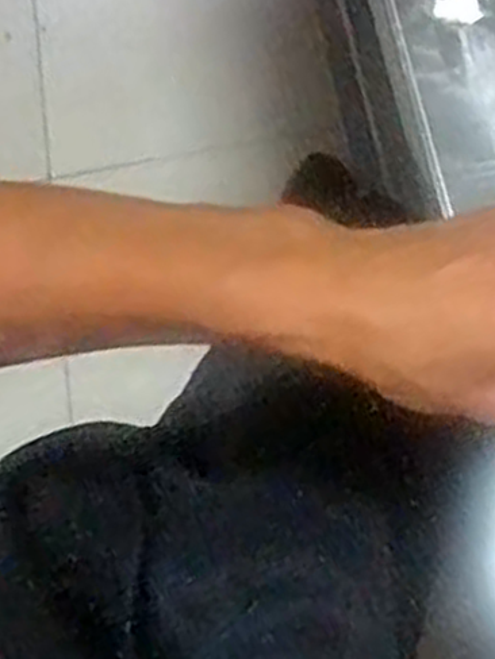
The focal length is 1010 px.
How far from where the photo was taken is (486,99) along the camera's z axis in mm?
439

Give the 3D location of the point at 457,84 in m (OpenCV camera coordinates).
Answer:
(0.096, -0.112, 0.445)

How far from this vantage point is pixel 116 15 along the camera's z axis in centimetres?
139.0

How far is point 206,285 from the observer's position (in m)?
0.35

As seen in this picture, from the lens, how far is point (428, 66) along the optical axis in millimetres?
449

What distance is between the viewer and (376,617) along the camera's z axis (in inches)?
21.82

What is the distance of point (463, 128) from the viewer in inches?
17.28

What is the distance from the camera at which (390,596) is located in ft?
1.83

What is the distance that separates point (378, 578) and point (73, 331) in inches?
10.33

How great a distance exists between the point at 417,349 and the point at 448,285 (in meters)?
0.03

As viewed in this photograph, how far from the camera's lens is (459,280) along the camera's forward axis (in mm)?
338

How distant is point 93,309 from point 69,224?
32 mm

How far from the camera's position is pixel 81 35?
54.82 inches

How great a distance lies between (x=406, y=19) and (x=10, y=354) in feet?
0.76

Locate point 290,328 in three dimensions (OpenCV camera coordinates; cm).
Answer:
(1.5, -0.1, 35.4)

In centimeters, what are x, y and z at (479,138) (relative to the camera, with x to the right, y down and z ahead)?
(10.3, -8.5, 43.6)
